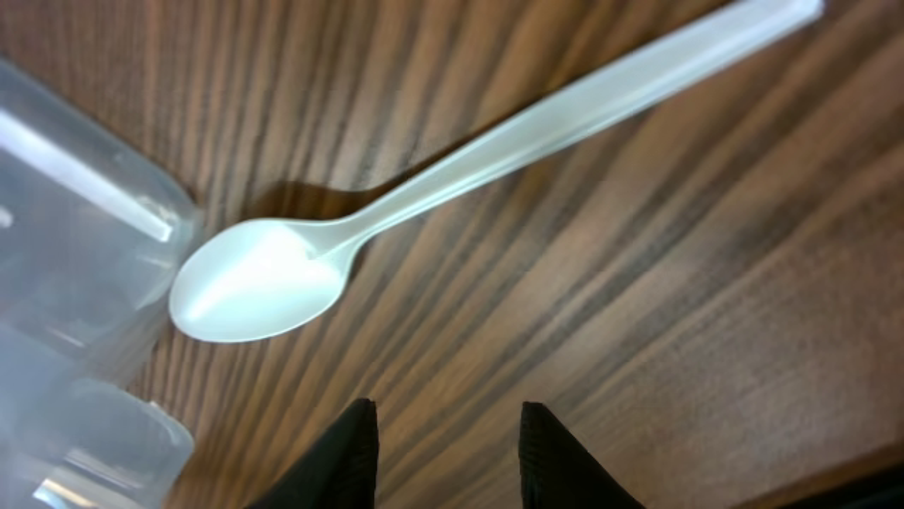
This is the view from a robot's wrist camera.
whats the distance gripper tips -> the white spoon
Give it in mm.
65 millimeters.
